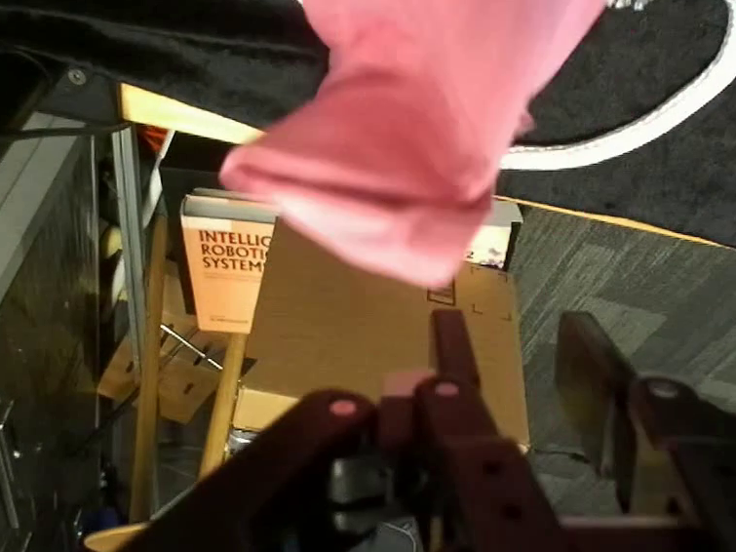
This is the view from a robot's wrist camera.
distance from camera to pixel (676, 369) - 80 inches
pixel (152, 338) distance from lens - 66 inches
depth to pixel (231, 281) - 44 inches
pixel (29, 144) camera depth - 53 inches
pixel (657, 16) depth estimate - 13 inches
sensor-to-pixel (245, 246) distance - 41 inches
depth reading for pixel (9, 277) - 45 inches
